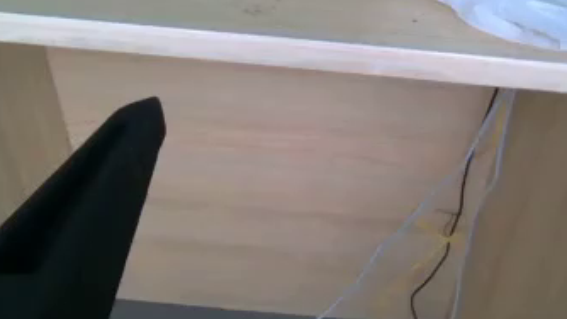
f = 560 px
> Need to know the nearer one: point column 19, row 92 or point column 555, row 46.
Point column 555, row 46
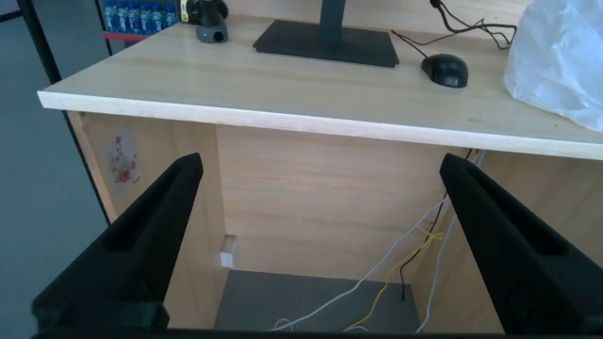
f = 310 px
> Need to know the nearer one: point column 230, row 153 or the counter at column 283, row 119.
The counter at column 283, row 119
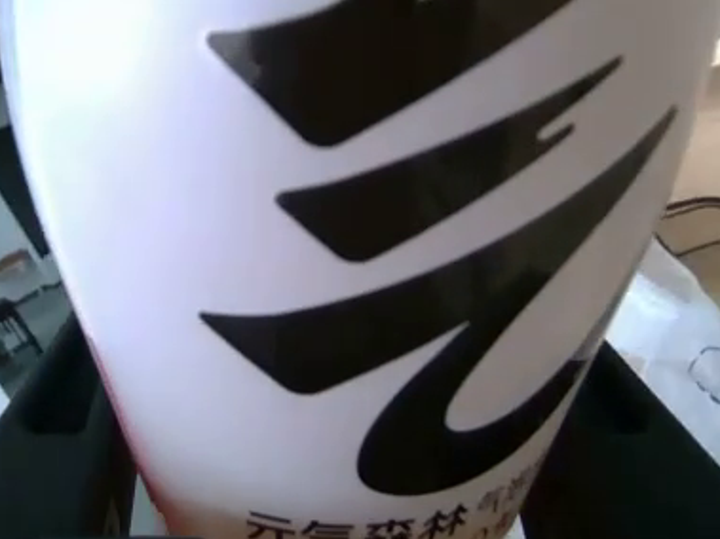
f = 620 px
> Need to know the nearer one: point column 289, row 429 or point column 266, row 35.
Point column 266, row 35
